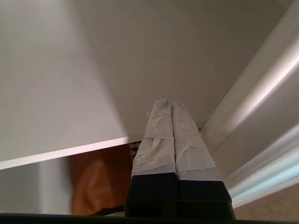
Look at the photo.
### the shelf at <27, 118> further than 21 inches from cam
no

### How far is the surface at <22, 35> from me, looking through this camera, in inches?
About 12.1 inches from the camera.

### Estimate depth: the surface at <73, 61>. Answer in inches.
I'd estimate 11.9 inches.

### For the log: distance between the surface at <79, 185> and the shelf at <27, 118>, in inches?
~17.8 inches

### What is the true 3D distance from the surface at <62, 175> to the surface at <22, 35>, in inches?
Around 18.7 inches.

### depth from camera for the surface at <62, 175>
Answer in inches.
Its depth is about 25.5 inches.

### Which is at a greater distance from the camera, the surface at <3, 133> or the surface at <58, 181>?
Probably the surface at <58, 181>.

